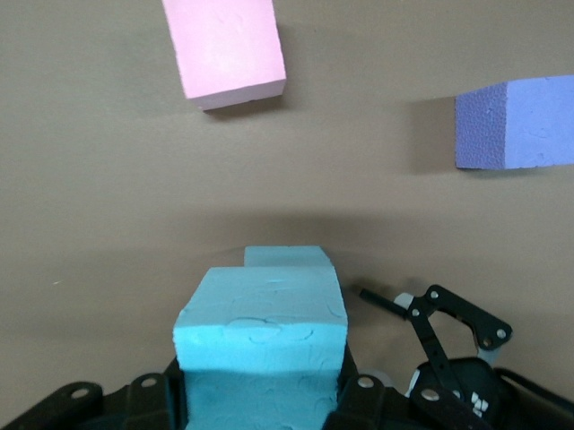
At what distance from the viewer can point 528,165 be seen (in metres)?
0.235

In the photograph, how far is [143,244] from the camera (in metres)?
0.281

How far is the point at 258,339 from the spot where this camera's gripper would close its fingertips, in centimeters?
5.0

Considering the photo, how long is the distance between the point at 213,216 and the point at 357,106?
146 millimetres

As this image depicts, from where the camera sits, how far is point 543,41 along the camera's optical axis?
28.4cm

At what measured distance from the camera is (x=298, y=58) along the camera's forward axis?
0.877 ft

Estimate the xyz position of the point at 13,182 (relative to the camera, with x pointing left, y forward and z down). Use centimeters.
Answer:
(21.1, 26.2, -2.8)

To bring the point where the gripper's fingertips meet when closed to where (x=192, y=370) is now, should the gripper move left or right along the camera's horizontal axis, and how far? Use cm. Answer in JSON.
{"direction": "left", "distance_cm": 2.3}

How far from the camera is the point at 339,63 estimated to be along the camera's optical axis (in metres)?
0.271

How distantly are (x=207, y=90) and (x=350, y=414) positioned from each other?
0.186 metres

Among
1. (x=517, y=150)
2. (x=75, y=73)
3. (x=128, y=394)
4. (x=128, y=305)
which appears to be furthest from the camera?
(x=128, y=305)

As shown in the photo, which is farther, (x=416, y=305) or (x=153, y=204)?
(x=153, y=204)

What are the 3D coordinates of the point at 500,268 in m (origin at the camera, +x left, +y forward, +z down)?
(-0.194, 0.318, 0.046)

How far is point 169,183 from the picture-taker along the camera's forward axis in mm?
274

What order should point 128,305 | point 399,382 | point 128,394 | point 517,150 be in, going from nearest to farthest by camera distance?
point 128,394
point 517,150
point 128,305
point 399,382

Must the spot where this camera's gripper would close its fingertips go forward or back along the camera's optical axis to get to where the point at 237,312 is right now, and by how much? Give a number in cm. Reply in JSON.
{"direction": "back", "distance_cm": 3.8}

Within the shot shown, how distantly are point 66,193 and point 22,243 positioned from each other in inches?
2.12

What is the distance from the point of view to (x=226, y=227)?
285mm

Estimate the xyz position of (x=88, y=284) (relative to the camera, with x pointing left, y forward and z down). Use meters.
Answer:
(0.165, 0.282, 0.054)

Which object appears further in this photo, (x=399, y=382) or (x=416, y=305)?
(x=399, y=382)

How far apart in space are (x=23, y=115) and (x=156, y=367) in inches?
8.92

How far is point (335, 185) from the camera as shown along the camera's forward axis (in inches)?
11.35

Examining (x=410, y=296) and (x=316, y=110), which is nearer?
(x=410, y=296)

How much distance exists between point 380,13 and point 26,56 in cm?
26.4

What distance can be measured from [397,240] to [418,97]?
121mm

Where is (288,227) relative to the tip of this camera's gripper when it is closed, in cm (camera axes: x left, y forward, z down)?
(-0.9, 12.6, -5.5)

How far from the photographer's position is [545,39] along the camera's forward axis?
0.933ft
